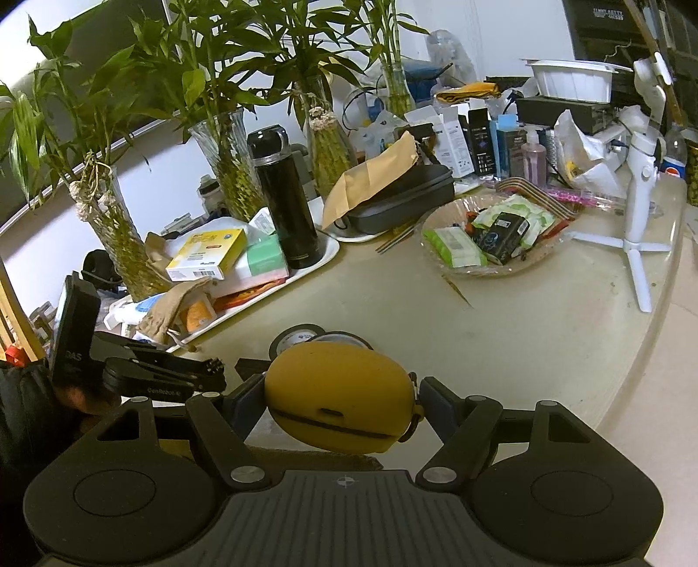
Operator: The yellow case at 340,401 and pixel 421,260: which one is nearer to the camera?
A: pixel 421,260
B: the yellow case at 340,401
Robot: B
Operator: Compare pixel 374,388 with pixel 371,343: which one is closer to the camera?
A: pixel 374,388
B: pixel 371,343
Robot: A
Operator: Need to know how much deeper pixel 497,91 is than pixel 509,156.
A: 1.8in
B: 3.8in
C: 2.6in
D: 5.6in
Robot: D
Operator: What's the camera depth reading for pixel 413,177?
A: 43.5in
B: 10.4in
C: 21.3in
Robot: C
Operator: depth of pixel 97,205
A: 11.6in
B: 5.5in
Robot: A
